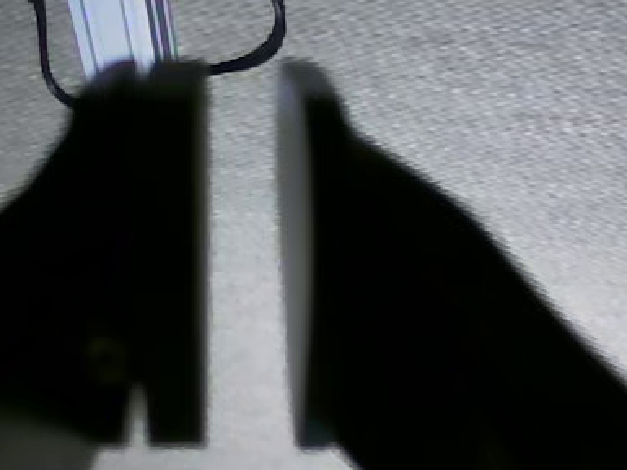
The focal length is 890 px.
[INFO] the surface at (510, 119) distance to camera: 29.0 inches
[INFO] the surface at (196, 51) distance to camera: 28.2 inches
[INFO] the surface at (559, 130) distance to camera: 29.1 inches
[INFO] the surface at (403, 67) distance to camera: 27.9 inches
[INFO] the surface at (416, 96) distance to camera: 28.7 inches
